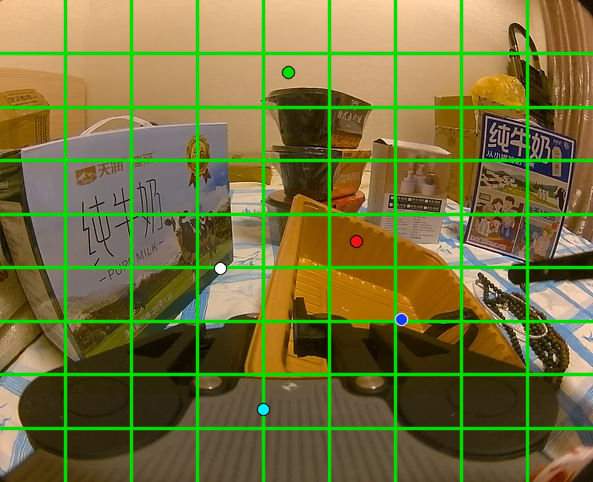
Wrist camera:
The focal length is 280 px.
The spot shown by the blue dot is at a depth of 27.3 cm.
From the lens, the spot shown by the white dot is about 37.1 cm away.
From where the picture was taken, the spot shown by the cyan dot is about 5.1 cm away.
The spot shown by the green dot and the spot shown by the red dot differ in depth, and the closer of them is the spot shown by the red dot.
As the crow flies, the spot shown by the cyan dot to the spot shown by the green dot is 125.8 cm.
